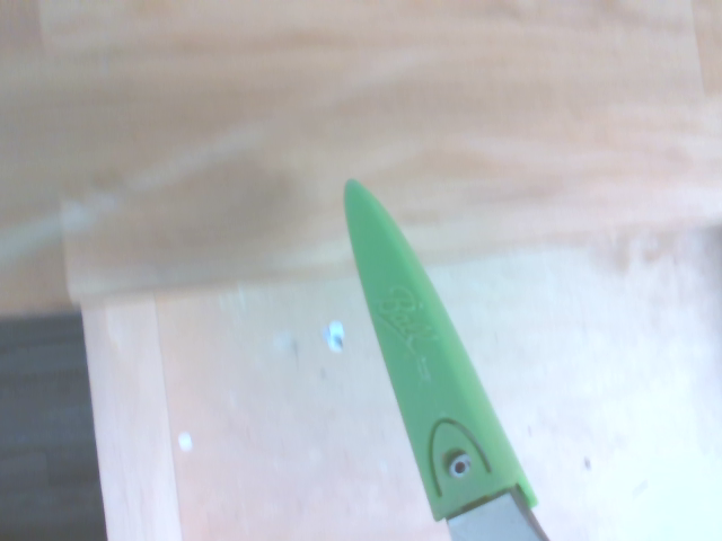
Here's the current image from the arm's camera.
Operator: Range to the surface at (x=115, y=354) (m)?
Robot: 0.37 m
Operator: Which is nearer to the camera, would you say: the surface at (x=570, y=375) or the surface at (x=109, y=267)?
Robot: the surface at (x=109, y=267)
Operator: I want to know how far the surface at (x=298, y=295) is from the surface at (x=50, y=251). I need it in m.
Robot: 0.22 m
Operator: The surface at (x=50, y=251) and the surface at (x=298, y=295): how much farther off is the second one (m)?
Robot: 0.20 m
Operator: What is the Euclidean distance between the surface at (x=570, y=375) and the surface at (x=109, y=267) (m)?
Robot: 0.33 m
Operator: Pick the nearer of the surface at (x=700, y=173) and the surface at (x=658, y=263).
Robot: the surface at (x=700, y=173)
